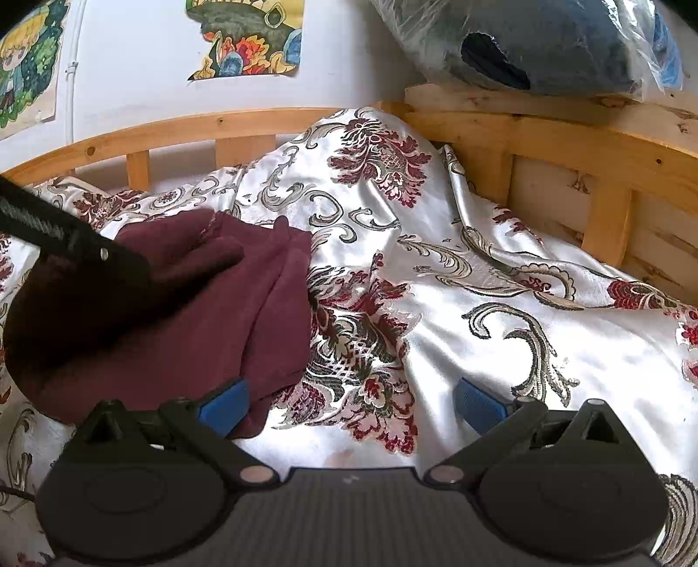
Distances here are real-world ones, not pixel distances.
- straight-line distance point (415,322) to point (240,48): 27 in
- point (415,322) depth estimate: 7 in
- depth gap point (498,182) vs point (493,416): 11 in
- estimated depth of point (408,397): 7 in
